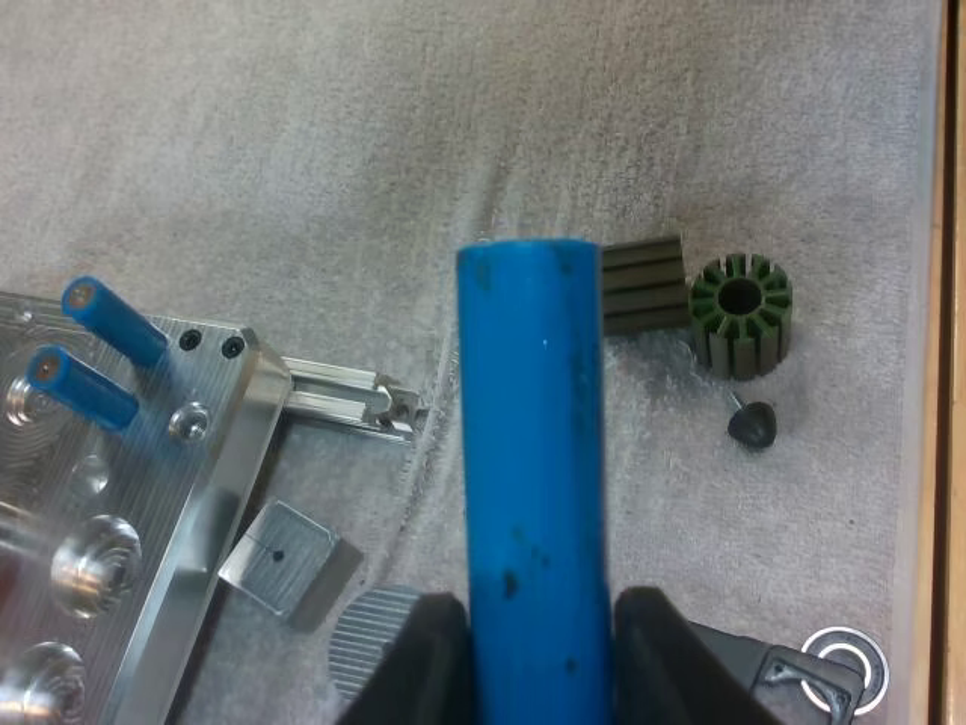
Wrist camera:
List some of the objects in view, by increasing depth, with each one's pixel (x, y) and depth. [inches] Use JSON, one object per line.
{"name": "black plastic tool", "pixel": [670, 669], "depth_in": 3.0}
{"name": "black plastic tool", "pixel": [753, 425], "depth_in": 14.7}
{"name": "green slotted motor core", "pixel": [740, 307], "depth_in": 14.8}
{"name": "silver metal block", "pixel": [113, 547], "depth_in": 14.8}
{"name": "silver metal block", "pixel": [293, 565], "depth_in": 15.0}

